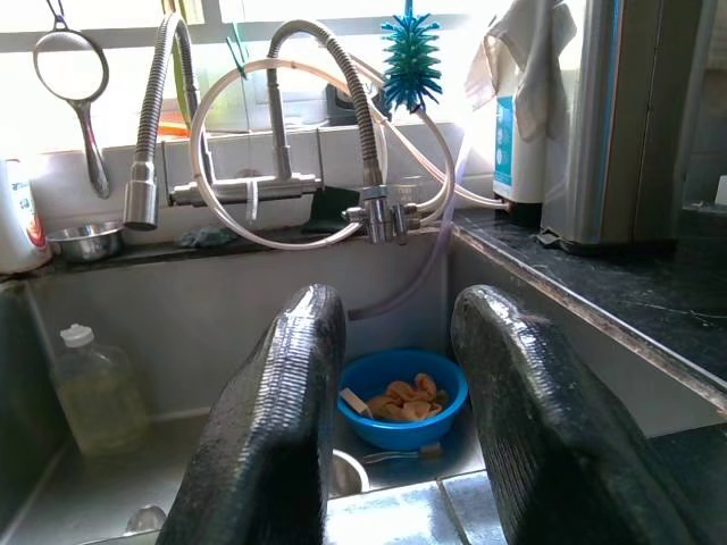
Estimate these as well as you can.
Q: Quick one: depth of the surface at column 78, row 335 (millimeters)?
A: 503 millimeters
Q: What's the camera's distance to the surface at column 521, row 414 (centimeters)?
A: 6.4 centimeters
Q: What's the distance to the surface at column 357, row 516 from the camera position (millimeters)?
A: 169 millimeters
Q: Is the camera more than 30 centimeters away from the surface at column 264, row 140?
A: yes
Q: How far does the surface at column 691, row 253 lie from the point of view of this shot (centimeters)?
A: 41.5 centimeters
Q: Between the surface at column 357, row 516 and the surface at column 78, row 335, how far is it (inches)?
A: 18.3 inches
